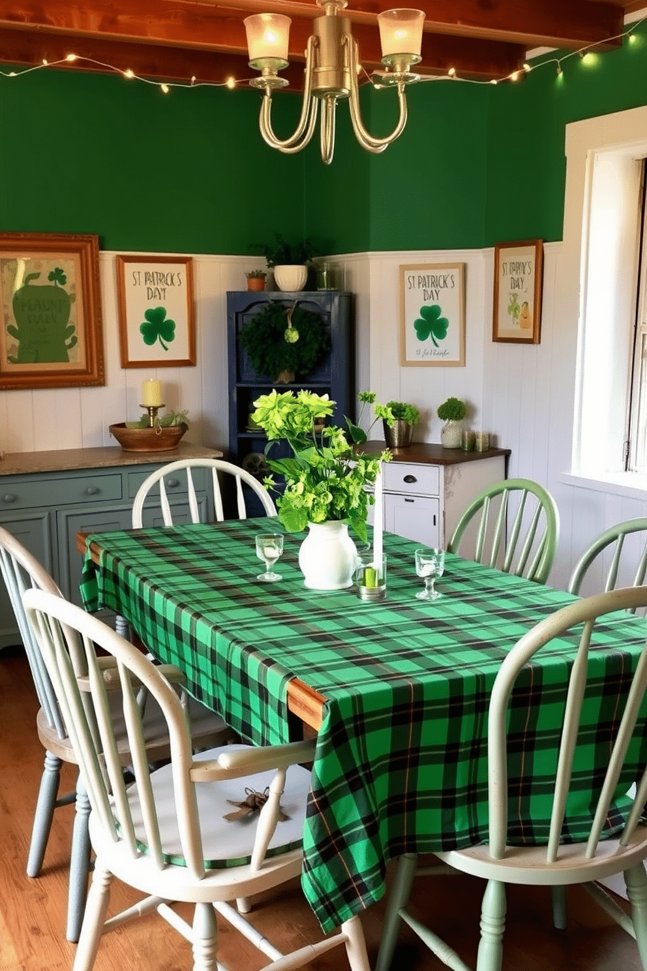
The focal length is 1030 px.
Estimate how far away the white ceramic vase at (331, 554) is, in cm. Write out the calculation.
Edge pixels: (328, 520), (328, 590)
Real span ≈ 17.0 cm
Apparent span = 590 - 520 = 70 px
Distance = focal length * real span / apparent span = 1030 * 17.0 / 70 = 250.1 cm
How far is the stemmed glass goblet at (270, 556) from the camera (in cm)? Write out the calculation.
Edge pixels: (269, 533), (269, 582)
Real span ≈ 12.2 cm
Apparent span = 582 - 533 = 49 px
Distance = focal length * real span / apparent span = 1030 * 12.2 / 49 = 256.4 cm
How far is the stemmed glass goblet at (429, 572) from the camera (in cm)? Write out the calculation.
Edge pixels: (429, 548), (427, 600)
Real span ≈ 12.6 cm
Apparent span = sqrt((429 - 427)^2 + (600 - 548)^2) = 52 px
Distance = focal length * real span / apparent span = 1030 * 12.6 / 52 = 249.6 cm
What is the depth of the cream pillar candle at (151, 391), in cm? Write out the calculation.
Edge pixels: (151, 378), (151, 407)
Real span ≈ 13.1 cm
Apparent span = 407 - 378 = 29 px
Distance = focal length * real span / apparent span = 1030 * 13.1 / 29 = 465.3 cm
